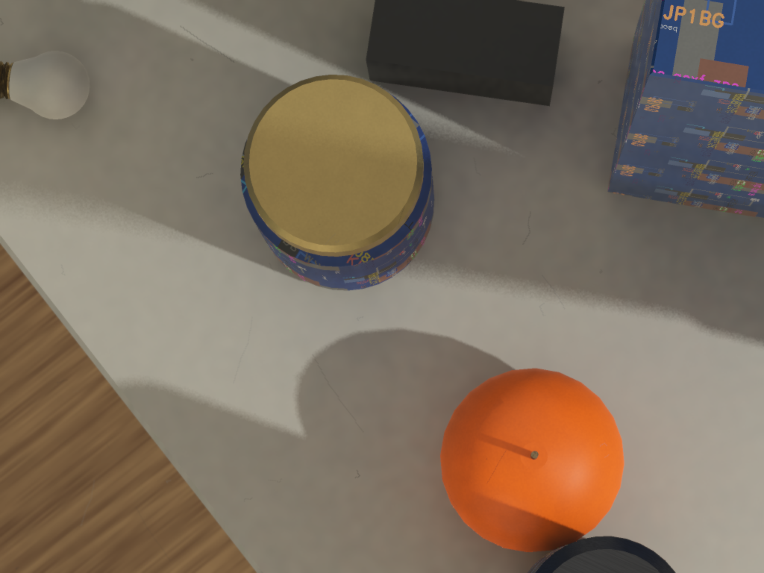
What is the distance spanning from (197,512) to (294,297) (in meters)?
0.813

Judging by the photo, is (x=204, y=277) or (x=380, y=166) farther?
(x=204, y=277)

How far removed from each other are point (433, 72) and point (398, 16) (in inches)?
0.93

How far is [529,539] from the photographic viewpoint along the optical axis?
891 millimetres

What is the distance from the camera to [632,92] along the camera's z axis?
0.858m

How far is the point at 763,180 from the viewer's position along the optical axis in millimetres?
866

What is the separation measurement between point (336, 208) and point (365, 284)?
82 mm

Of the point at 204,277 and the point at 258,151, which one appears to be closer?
the point at 258,151

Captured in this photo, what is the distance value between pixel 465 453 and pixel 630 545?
3.95 inches

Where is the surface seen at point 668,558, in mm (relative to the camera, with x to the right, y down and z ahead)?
(103, 98, 933)

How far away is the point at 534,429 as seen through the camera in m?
0.882

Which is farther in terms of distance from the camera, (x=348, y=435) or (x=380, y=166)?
(x=348, y=435)

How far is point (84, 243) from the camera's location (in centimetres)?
95.3

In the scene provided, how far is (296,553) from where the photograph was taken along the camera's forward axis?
0.937 metres

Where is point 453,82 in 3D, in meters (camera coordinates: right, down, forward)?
(0.026, -0.074, 0.936)

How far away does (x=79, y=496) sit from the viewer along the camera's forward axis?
174.6 centimetres

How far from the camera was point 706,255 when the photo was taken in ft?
3.101
